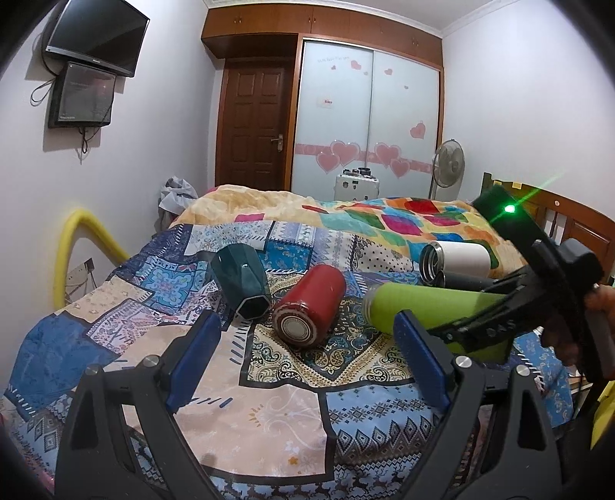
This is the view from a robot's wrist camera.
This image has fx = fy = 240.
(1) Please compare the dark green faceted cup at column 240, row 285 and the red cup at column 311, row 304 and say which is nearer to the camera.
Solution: the red cup
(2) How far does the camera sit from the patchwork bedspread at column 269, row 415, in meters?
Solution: 0.153 m
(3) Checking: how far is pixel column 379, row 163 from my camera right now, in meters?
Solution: 2.095 m
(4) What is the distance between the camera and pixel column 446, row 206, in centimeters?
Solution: 110.4 cm
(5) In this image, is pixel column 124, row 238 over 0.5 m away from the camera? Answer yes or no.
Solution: yes
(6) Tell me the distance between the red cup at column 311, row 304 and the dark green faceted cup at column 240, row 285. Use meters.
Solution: 0.091 m
